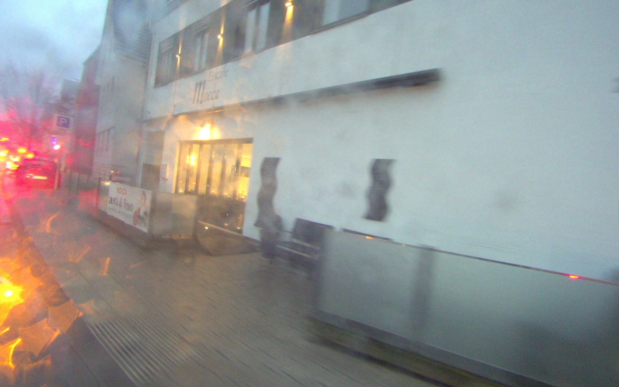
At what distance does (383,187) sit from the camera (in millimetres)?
5286

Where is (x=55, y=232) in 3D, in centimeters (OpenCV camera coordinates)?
(-559, 64, 695)

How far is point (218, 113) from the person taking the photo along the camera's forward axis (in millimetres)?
9038

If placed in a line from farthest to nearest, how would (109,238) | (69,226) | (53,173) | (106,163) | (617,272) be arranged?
(106,163) > (53,173) > (69,226) > (109,238) > (617,272)

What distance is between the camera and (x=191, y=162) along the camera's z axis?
10421 mm

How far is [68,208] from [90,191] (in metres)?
1.22

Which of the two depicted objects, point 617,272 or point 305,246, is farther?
point 305,246

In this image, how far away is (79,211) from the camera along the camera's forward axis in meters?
10.2

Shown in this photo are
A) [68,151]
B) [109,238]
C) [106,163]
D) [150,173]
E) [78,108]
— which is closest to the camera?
[109,238]

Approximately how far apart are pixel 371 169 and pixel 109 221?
21.4ft

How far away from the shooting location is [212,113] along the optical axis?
9.17m

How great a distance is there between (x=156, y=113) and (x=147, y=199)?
23.8 feet

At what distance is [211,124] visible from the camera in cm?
921

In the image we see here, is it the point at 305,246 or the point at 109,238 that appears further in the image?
the point at 109,238

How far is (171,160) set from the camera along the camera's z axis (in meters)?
11.1

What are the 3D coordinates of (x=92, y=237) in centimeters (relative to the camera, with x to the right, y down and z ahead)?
(-473, 74, 689)

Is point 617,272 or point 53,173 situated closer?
point 617,272

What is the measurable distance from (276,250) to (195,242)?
1716mm

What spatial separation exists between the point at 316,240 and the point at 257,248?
169cm

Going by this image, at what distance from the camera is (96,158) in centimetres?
2187

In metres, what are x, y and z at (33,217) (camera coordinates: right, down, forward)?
(-7.33, 0.39, 8.40)

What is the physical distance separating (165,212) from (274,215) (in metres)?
2.17

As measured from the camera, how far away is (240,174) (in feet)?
27.6
